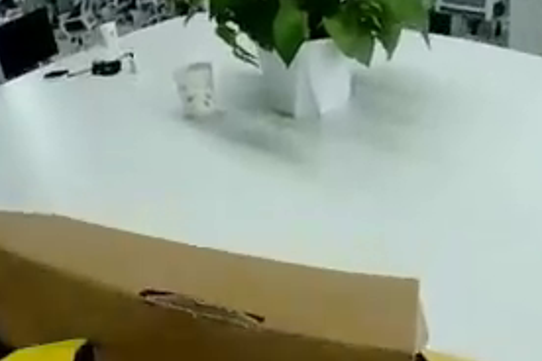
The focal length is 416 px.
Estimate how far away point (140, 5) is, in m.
5.23
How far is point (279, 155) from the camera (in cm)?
55.9
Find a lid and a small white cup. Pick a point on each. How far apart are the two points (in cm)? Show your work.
Lid: pixel (170, 313), depth ≈ 10.4 cm
Small white cup: pixel (195, 92), depth ≈ 69.0 cm
Offset across the image ≈ 17.0 cm
Depth offset = 69.0 − 10.4 = 58.6 cm
Straight-line distance = √(offset across the image² + depth offset²) = √(17.0² + 58.6²) = 61.0 cm
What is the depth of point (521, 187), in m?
0.41
